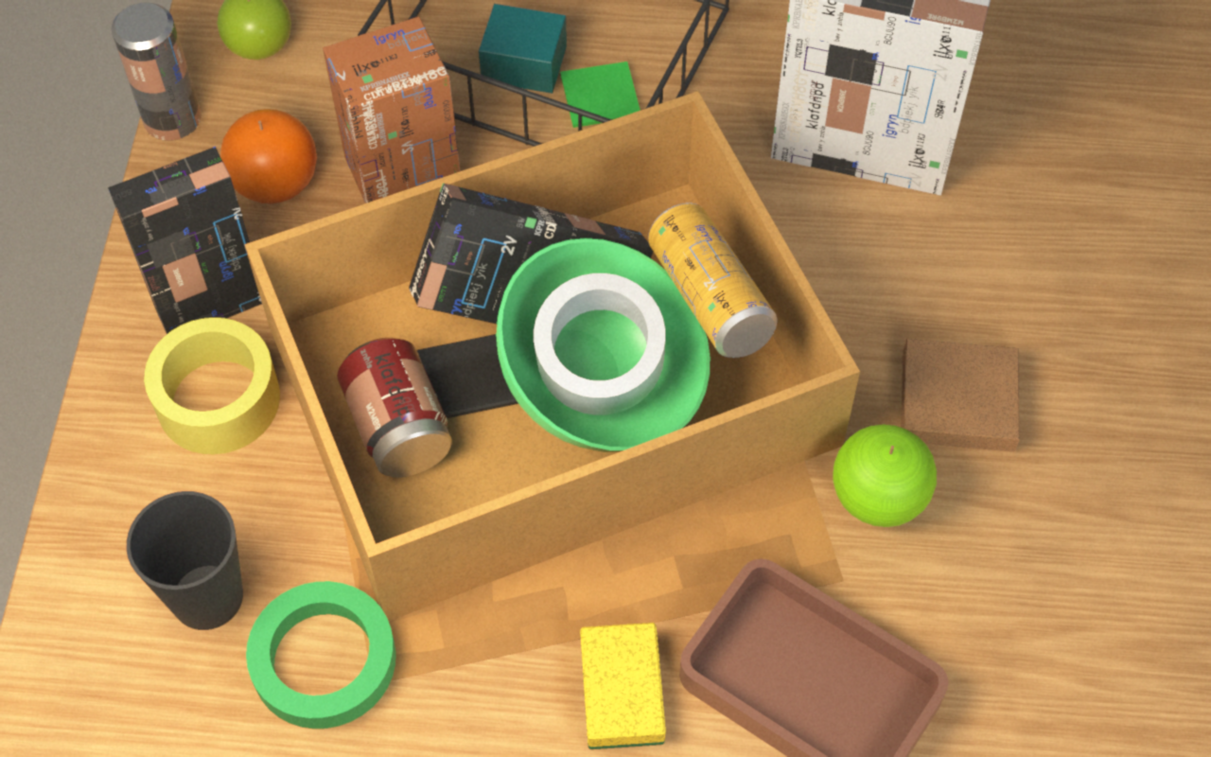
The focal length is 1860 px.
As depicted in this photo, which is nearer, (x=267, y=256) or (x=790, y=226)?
(x=267, y=256)

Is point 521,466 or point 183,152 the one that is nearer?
point 521,466

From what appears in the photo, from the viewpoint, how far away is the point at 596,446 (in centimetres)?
141.6

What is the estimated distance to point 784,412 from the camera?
1.43 metres

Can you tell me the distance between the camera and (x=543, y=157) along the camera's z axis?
5.061 ft

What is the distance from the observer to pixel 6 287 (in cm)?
259.2

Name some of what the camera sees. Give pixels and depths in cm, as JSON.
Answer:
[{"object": "can", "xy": [711, 280], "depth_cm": 143.8}]

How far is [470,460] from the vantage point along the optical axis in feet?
4.99

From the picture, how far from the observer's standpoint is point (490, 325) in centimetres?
158.8

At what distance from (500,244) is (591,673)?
347mm

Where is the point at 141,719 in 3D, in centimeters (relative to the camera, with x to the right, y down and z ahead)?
(-35.3, 26.0, 141.3)

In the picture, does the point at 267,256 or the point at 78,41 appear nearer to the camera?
the point at 267,256

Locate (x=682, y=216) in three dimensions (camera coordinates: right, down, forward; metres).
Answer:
(0.062, -0.130, 1.482)

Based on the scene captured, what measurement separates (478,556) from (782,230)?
43.0cm

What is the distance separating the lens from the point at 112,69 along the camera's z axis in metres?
2.79

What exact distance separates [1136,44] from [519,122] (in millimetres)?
587

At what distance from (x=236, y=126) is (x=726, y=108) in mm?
445

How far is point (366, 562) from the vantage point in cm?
140.9
